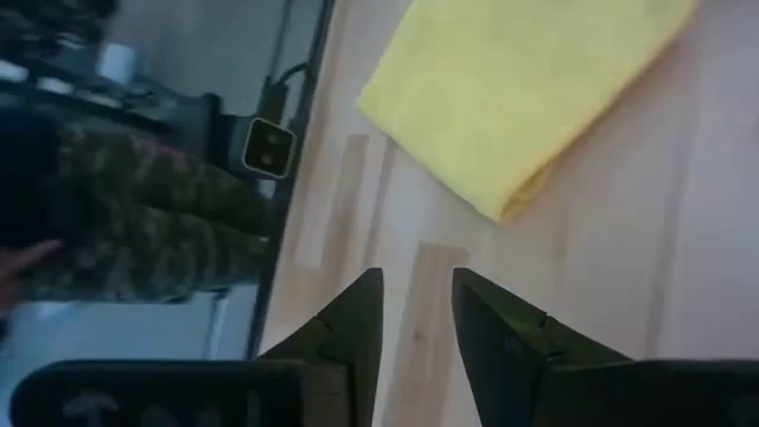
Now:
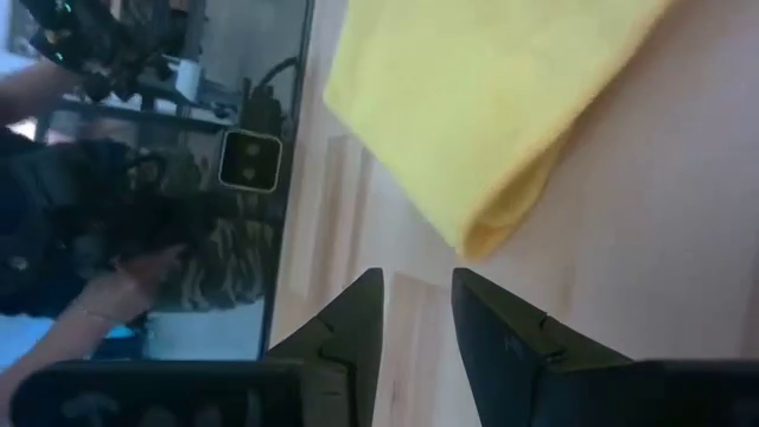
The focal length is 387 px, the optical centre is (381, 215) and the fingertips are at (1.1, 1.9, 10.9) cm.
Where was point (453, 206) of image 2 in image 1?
[495, 186]
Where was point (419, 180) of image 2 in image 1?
[456, 170]
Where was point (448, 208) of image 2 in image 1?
[490, 187]
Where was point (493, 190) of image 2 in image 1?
[528, 175]
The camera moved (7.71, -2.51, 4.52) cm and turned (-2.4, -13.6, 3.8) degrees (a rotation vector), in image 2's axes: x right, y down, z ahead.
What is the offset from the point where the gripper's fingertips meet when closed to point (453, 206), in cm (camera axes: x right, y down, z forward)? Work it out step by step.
Same point in image 1: (495, 186)
Lens distortion: small
Without the rotation = (495, 186) rotated by (2.4, 13.6, -3.8) degrees = (602, 154)
Disparity in x = 602 - 453 = 149 px
Pixels from centre = 602 - 381 = 221 px
Depth = (focal length × move right - pixels from centre × move ahead) / disparity = (387 × 7.71 - 221 × 4.52) / 149 = (2983.77 - 998.92) / 149 = 1984.85 / 149 = 13.3 cm
Right of the camera = (x - centre x) × depth / focal length = (453 - 381) × 13.3 / 387 = 2.5 cm
Down from the camera = (y - centre y) × depth / focal length = (206 - 215) × 13.3 / 387 = -0.3 cm
Offset = (right, down, depth) - fingertips = (2.5, -0.3, 13.3) - (1.1, 1.9, 10.9) = (1.4, -2.2, 2.4) cm
Is that point where the fingertips would close? no
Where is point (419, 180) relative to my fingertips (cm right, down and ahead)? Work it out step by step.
Same point in image 1: (456, 170)
Lens distortion: small
Without the rotation = (456, 170) rotated by (2.4, 13.6, -3.8) degrees = (555, 141)
Disparity in x = 555 - 419 = 136 px
Pixels from centre = 555 - 381 = 174 px
Depth = (focal length × move right - pixels from centre × move ahead) / disparity = (387 × 7.71 - 174 × 4.52) / 136 = (2983.77 - 786.48) / 136 = 2197.29 / 136 = 16.2 cm
Right of the camera = (x - centre x) × depth / focal length = (419 - 381) × 16.2 / 387 = 1.6 cm
Down from the camera = (y - centre y) × depth / focal length = (180 - 215) × 16.2 / 387 = -1.5 cm
Offset = (right, down, depth) - fingertips = (1.6, -1.5, 16.2) - (1.1, 1.9, 10.9) = (0.5, -3.4, 5.3) cm
Is that point where the fingertips would close? no
